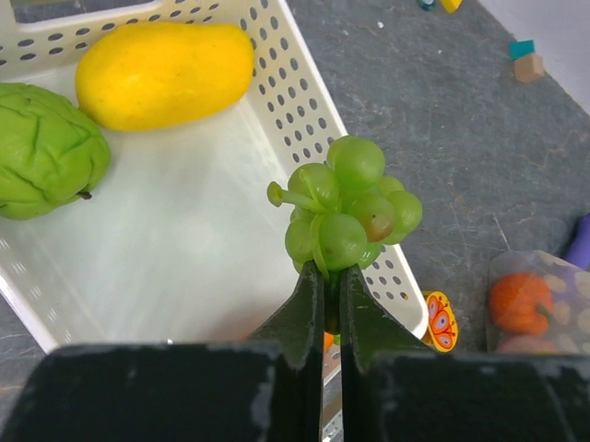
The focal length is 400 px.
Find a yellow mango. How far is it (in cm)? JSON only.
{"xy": [164, 69], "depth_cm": 23.8}
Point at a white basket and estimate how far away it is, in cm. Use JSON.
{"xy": [326, 103], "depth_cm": 27.2}
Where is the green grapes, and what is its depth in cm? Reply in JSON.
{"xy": [348, 203], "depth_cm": 14.1}
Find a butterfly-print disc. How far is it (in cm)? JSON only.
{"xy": [442, 319], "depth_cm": 39.8}
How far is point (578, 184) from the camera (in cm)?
69.0
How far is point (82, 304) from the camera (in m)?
0.247
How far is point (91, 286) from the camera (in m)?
0.250
